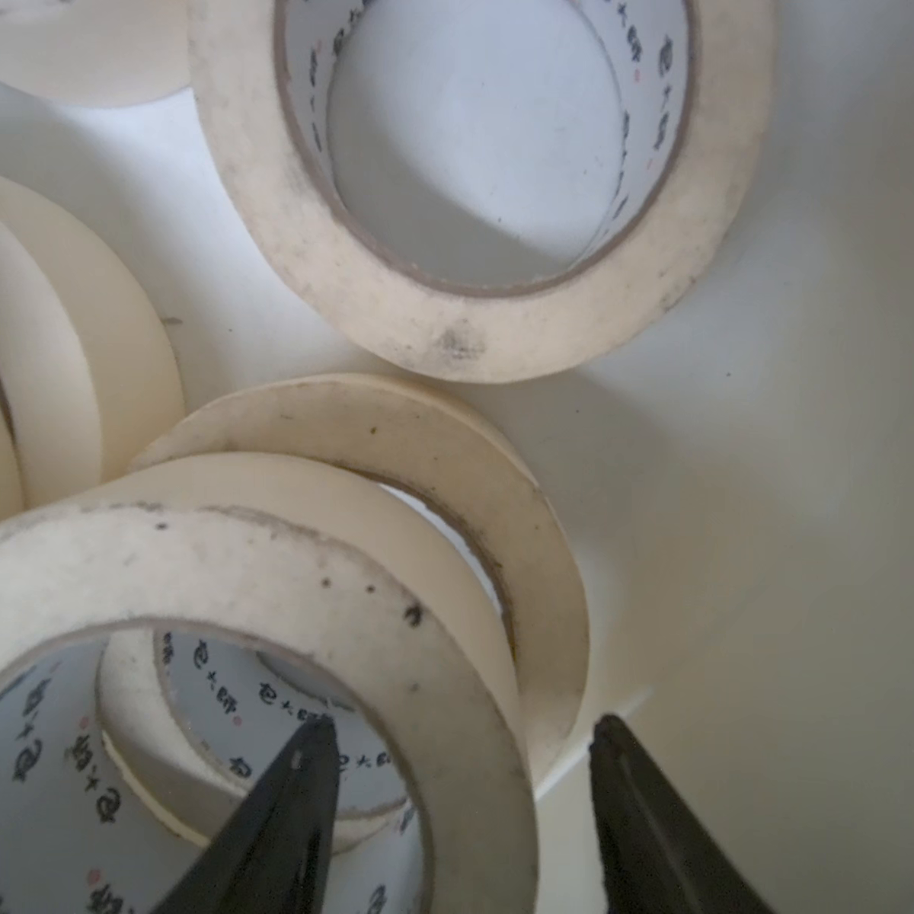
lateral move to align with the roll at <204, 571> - left: 37 mm
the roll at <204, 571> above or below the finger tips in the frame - above
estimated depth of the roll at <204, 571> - 75 mm
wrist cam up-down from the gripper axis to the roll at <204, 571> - up: 40 mm
